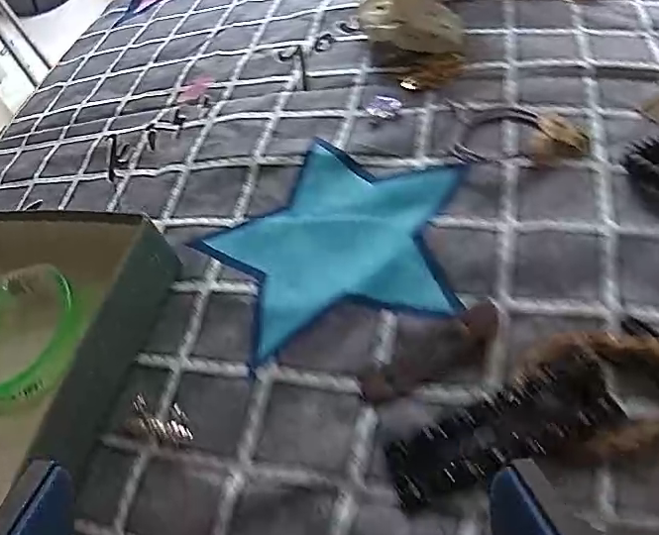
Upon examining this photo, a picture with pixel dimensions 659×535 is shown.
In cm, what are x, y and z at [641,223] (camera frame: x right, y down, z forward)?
(12.9, -2.0, 22.9)

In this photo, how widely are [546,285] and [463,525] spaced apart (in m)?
0.096

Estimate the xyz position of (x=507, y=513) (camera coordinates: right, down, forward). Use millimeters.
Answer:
(35, 46, 106)

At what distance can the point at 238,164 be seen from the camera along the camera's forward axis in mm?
315

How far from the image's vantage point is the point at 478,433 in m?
0.192

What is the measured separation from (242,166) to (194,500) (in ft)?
0.572

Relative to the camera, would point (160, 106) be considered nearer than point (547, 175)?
No

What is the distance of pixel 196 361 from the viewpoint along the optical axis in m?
0.246

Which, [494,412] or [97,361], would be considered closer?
[494,412]

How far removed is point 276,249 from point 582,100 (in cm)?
17.0

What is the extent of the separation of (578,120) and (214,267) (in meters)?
0.188

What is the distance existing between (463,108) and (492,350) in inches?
5.40

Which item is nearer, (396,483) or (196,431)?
(396,483)

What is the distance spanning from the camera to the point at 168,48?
1.418 feet

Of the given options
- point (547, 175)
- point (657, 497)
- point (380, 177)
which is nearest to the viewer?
point (657, 497)

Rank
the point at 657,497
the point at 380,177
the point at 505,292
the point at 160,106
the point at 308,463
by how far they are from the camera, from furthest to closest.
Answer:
the point at 160,106
the point at 380,177
the point at 505,292
the point at 308,463
the point at 657,497

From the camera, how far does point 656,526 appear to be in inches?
6.29

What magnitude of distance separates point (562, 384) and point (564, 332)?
0.98 inches

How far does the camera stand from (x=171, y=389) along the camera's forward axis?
24.1cm

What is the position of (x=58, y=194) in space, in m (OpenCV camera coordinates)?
(-0.167, -0.047, 0.352)

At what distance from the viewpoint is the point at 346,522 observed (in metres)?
0.189

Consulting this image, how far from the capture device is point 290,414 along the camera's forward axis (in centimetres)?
22.0

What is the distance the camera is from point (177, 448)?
0.731 feet
